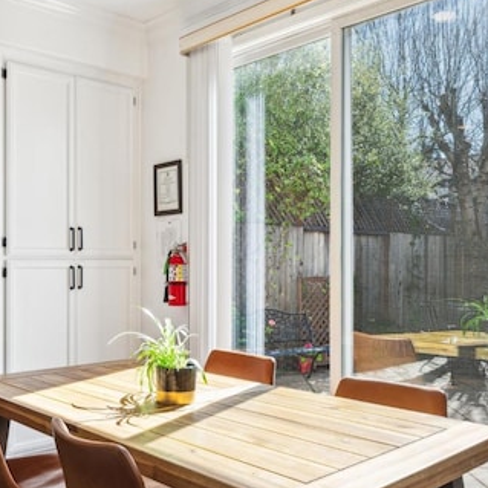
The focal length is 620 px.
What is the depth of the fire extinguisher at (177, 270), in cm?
386.1
